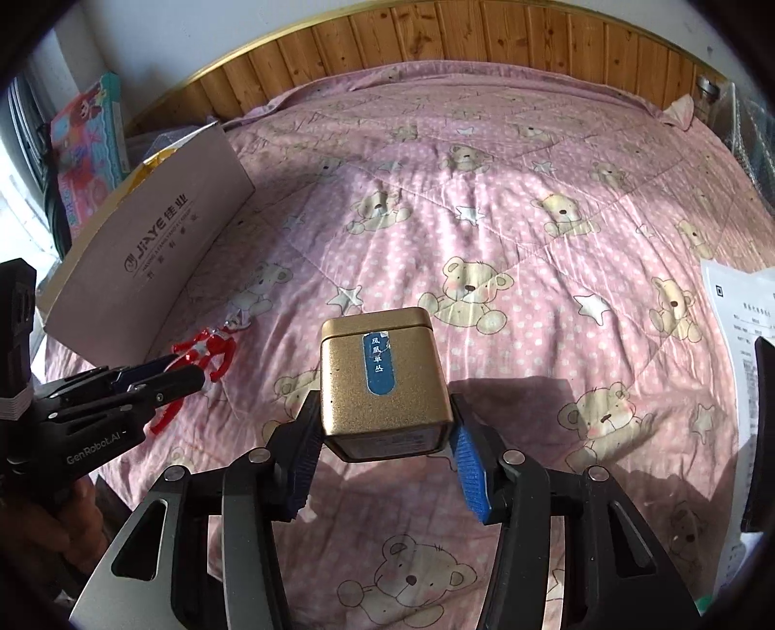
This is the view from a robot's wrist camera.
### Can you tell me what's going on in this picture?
A black gripper holds a small gold tin with a blue label above a bed covered in a pink teddy bear quilt, with a cardboard box, a red object and some papers lying around.

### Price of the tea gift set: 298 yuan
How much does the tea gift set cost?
The tea gift set costs 298 yuan.

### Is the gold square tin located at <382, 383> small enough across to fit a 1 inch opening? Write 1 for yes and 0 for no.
0

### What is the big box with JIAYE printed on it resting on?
It is resting on the pink bed cover.

